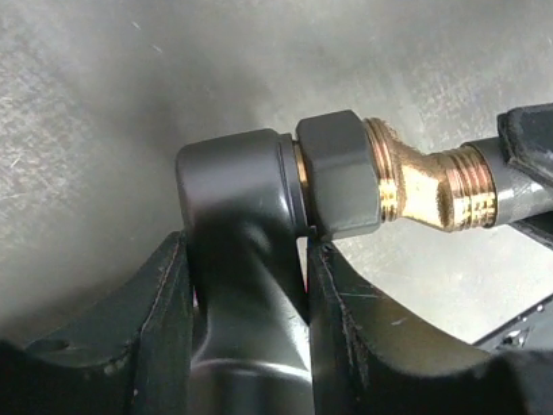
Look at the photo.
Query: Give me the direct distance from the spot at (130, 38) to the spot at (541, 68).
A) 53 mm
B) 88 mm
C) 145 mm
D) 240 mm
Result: C)
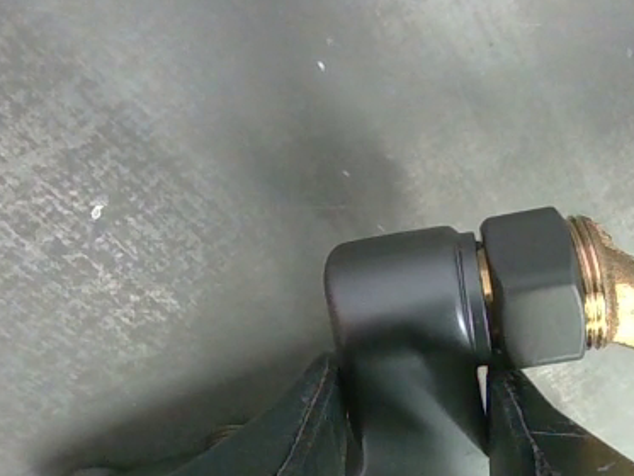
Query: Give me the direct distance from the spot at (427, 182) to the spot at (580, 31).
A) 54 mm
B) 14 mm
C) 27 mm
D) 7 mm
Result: A)
